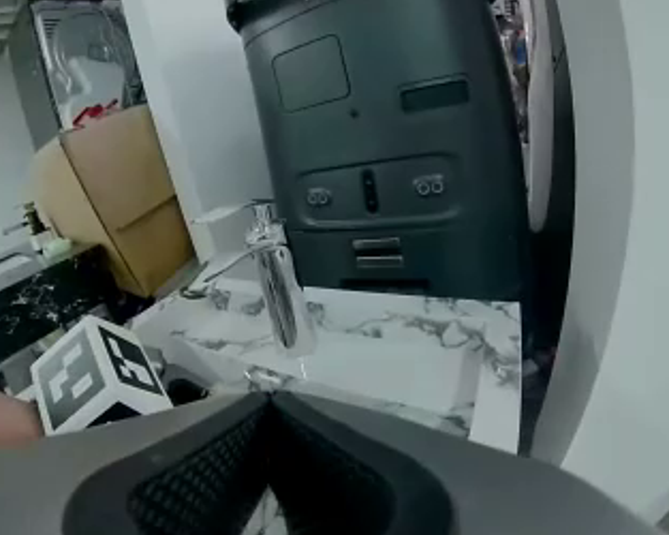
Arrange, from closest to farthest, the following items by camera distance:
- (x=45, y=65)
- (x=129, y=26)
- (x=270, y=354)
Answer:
(x=270, y=354) → (x=129, y=26) → (x=45, y=65)

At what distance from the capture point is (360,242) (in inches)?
26.96

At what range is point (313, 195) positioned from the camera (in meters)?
0.680

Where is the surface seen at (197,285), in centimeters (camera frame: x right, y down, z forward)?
(-20.9, 3.0, 46.7)

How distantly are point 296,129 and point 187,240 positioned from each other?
45.5cm

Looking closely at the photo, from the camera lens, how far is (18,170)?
198.4 centimetres

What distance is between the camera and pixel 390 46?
0.488 meters

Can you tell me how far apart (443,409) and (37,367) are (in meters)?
0.308

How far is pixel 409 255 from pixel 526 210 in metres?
0.265

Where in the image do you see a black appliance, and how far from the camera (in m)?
(396, 101), 0.530 m

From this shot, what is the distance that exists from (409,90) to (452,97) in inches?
2.90

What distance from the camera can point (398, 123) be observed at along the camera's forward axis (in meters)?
0.548

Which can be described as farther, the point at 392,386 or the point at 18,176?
the point at 18,176

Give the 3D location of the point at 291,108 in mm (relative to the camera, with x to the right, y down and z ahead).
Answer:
(-80, -326, 609)

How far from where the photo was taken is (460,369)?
29.3 centimetres

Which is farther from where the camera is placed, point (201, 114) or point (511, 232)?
point (201, 114)

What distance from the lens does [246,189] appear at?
2.856 ft

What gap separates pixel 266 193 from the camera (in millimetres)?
938
